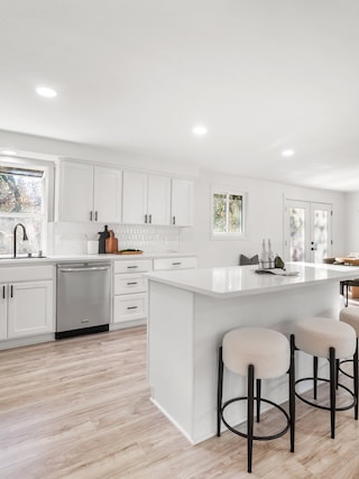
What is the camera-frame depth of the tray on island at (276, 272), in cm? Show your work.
Edge pixels: (254, 270), (298, 273)
True span across the view: about 33.8 cm
Span in pixels = sqrt((298 - 254)^2 + (273 - 270)^2) = 44 px
Focal length: about 300 px
Depth = focal length * true span / span in pixels = 300 * 33.8 / 44 = 230.5 cm
